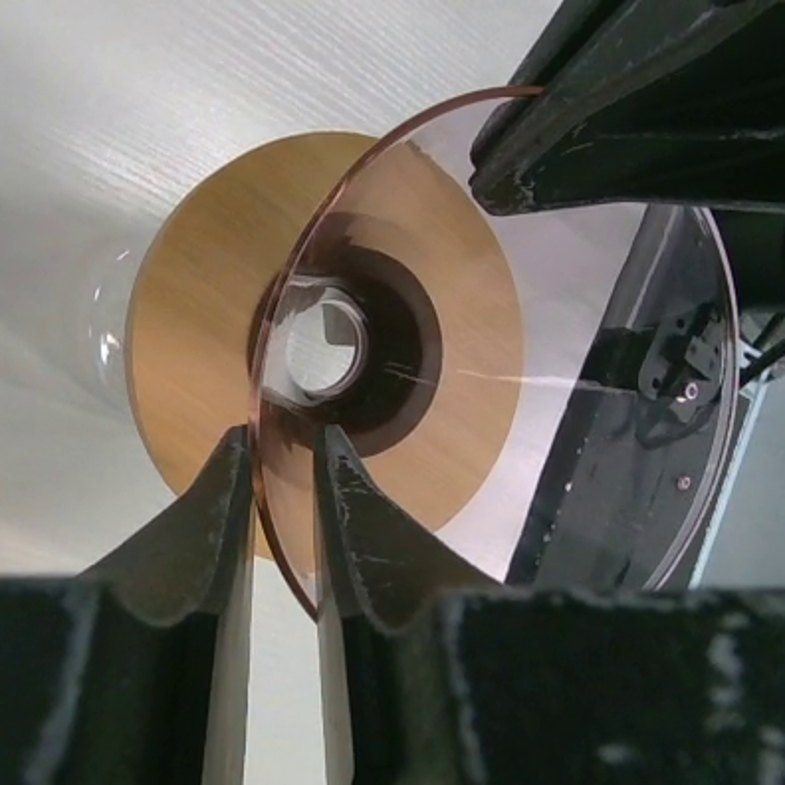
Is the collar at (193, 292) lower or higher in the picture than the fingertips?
In the picture, the collar at (193, 292) appears higher than the fingertips.
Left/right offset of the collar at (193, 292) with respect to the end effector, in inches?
Roughly 0.9 inches to the left.
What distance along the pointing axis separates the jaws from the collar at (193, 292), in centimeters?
Close to 5.5 centimeters.
